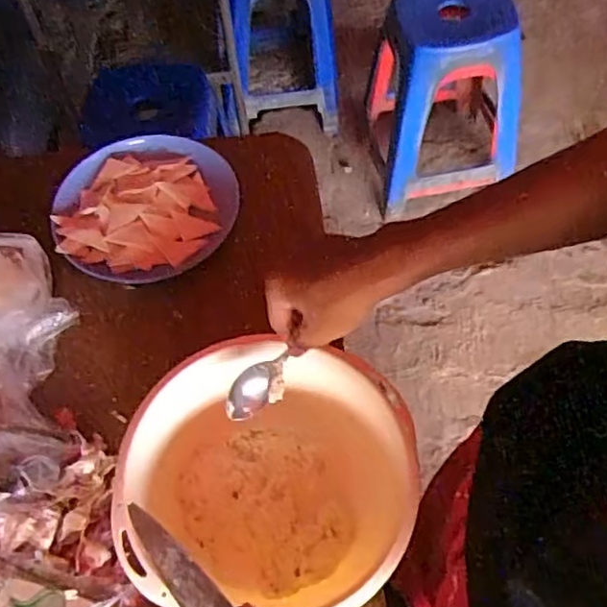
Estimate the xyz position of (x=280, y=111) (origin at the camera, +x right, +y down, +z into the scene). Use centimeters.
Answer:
(-6.4, -53.9, 178.9)

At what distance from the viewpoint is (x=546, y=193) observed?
0.388 m

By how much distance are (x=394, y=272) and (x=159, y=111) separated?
4.536 feet

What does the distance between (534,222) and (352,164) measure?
1.417m

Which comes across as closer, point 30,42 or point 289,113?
point 30,42

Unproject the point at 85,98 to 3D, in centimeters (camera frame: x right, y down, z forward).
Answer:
(-57.5, -54.2, 165.4)

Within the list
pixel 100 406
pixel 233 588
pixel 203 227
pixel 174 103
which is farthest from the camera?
pixel 174 103

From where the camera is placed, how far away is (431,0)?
1.390 metres

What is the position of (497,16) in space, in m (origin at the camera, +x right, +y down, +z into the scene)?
(0.418, -0.618, 1.390)

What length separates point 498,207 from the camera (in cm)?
39.8

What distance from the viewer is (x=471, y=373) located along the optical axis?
1.468 meters

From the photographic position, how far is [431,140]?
1.795 metres

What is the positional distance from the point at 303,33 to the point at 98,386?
1.764 meters

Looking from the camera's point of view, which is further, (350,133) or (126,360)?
(350,133)

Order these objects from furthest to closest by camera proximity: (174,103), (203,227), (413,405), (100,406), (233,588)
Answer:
1. (174,103)
2. (413,405)
3. (203,227)
4. (100,406)
5. (233,588)

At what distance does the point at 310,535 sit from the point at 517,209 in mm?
352

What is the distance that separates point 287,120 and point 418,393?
2.835 feet

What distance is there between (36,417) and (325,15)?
4.426ft

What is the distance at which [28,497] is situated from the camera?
0.578m

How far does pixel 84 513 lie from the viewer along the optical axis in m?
0.591

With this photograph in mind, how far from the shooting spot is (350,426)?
24.83 inches

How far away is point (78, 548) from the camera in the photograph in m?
0.582

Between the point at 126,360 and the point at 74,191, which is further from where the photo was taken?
the point at 74,191
